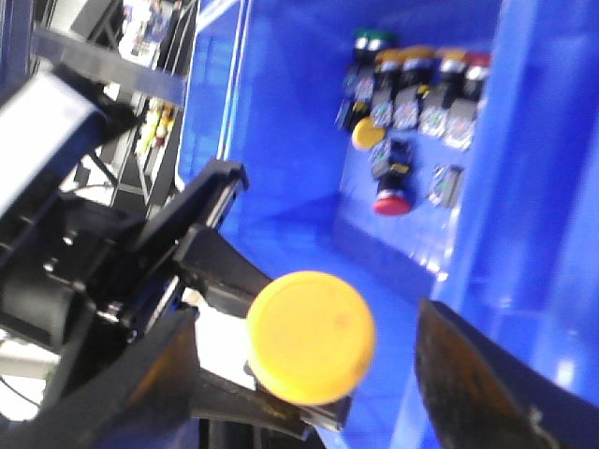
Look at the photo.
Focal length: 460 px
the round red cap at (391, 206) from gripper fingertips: 13.8 inches
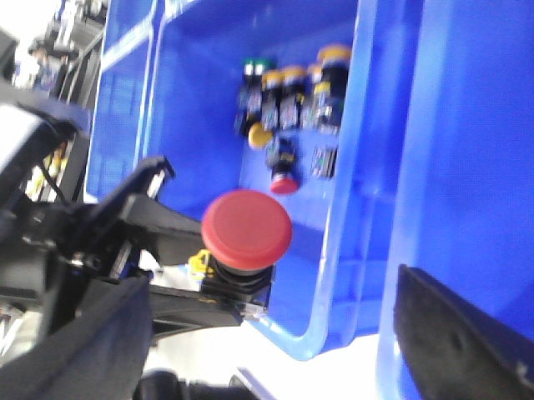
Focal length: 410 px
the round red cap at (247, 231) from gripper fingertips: 2.0 inches
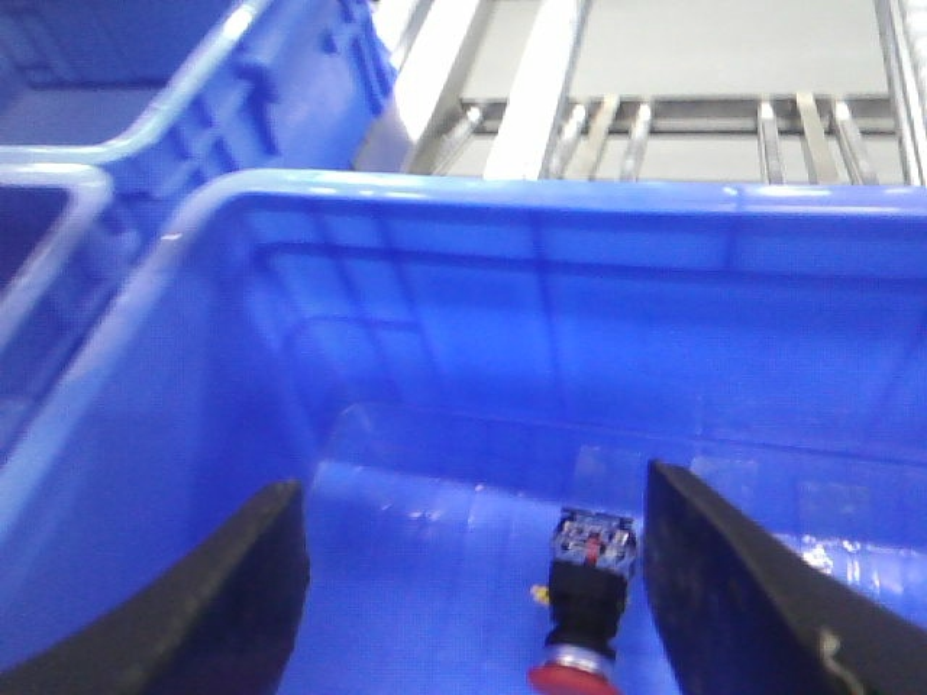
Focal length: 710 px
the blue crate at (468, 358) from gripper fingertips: 8.5 inches
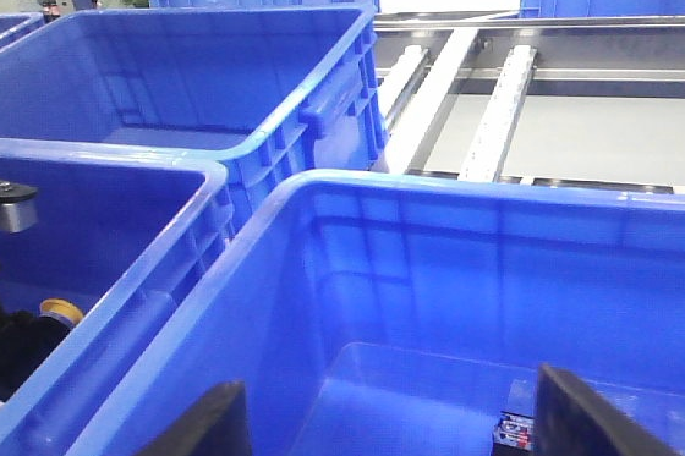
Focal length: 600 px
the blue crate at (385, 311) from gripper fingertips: 12.4 inches
